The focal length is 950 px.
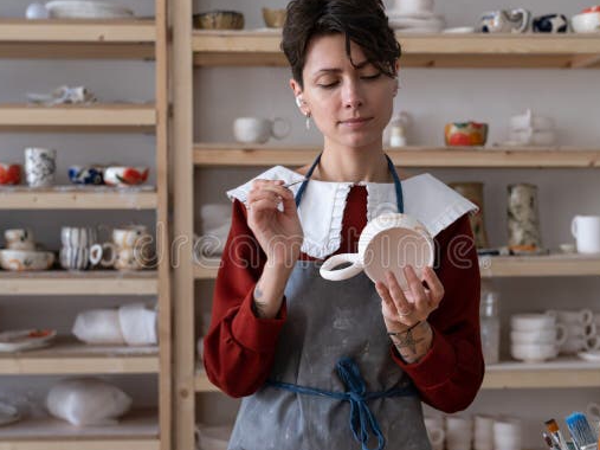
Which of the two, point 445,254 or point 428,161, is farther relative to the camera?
point 428,161

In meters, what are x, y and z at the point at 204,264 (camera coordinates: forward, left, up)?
(2.91, 0.29, -0.12)

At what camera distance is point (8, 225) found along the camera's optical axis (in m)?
3.18

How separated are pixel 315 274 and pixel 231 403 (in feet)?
5.62

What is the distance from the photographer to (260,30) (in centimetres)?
287

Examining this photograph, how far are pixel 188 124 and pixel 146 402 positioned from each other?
3.20ft

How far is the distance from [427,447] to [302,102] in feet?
2.03

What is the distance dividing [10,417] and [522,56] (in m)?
2.04

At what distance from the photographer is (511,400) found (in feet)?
10.8

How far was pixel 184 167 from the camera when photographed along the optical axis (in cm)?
289

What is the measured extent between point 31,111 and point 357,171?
1502 millimetres

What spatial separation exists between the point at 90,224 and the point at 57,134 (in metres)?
0.32

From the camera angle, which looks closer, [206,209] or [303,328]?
[303,328]

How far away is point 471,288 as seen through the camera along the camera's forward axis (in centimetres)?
158

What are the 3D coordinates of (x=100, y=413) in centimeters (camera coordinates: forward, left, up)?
(292, 62, -58)

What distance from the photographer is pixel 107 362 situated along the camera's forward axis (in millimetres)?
2838

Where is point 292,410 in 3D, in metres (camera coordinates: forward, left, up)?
(1.58, 0.01, -0.31)

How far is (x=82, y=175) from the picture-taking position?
2.89 meters

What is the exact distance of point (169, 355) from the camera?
2869 millimetres

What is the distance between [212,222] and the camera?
3.04 m

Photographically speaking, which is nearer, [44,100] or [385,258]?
[385,258]
